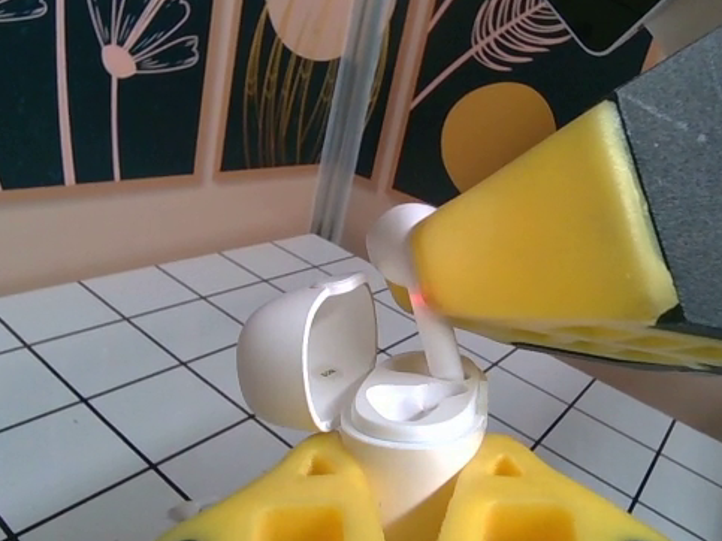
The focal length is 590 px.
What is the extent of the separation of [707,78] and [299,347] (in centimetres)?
7.7

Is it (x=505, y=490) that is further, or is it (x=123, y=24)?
(x=123, y=24)

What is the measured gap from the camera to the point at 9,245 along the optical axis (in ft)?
2.056

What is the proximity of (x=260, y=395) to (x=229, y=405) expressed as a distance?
1.579 ft

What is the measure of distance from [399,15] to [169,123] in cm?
38.5

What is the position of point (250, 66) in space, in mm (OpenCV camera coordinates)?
(-145, -268, 778)

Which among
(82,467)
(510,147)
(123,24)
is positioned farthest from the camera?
(510,147)

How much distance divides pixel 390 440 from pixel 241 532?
0.079ft

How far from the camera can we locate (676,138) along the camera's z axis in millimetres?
88

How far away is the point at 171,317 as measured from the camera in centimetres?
66.0

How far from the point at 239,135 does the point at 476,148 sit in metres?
0.334

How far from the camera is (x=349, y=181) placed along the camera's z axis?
98.5cm

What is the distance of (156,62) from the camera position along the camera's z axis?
2.210ft

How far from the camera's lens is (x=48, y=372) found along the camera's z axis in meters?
0.535

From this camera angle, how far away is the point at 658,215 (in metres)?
0.085

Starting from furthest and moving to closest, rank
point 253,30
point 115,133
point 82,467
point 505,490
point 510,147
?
1. point 510,147
2. point 253,30
3. point 115,133
4. point 82,467
5. point 505,490

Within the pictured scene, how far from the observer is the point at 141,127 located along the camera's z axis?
69.2 centimetres

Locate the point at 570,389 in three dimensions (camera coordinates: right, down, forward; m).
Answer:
(0.250, 0.142, 0.694)

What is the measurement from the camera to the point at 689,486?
1.871ft

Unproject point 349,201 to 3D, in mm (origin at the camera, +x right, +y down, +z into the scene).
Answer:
(-19, -118, 1002)

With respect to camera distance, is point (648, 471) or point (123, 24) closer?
point (648, 471)

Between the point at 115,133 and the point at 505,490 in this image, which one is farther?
the point at 115,133

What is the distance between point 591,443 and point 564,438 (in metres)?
0.031
